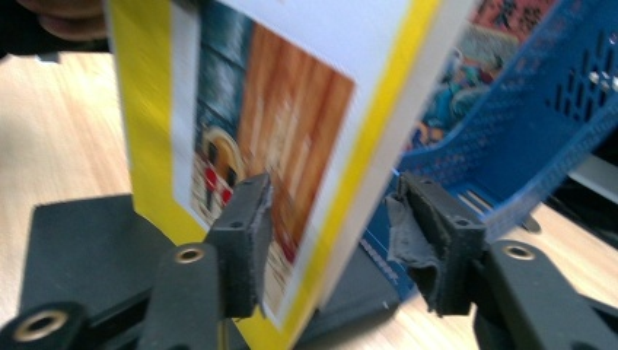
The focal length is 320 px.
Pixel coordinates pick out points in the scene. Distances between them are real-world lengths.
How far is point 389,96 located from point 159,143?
139 mm

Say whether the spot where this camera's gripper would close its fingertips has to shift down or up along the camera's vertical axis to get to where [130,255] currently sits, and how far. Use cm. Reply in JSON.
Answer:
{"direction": "down", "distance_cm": 4.3}

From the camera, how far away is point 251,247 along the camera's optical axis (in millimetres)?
73

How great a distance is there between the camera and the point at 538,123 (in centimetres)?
36.4

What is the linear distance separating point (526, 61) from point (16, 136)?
1.620 ft

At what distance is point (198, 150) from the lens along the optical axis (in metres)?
0.157

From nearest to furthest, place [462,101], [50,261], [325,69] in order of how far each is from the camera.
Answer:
1. [325,69]
2. [50,261]
3. [462,101]

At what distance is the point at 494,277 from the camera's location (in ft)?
0.208

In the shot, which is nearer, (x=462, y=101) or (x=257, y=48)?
(x=257, y=48)

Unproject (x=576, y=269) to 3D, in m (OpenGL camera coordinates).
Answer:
(0.308, -0.108, -0.361)

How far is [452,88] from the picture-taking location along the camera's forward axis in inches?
12.68

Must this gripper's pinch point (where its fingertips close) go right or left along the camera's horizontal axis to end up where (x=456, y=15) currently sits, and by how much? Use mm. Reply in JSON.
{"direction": "right", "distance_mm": 27}

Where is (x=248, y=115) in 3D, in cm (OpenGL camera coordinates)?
(-2.4, 2.3, -12.6)

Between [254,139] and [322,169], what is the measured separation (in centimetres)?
3.6

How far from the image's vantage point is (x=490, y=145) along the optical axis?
395mm

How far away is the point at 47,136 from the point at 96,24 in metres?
0.201

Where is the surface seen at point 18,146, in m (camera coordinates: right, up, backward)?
(-0.266, 0.026, -0.289)

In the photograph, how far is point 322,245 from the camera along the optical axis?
117 mm

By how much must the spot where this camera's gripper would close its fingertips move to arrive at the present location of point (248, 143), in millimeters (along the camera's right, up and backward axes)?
(-34, 19, -19)

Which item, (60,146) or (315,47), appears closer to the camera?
(315,47)

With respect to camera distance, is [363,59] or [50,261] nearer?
[363,59]

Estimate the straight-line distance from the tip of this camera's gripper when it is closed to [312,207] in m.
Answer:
0.009

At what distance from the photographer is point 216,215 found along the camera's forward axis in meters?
0.166

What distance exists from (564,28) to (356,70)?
0.342m

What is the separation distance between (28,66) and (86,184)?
243 mm

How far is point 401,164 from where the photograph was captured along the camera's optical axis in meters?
0.290

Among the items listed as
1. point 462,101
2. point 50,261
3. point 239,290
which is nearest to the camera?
point 239,290
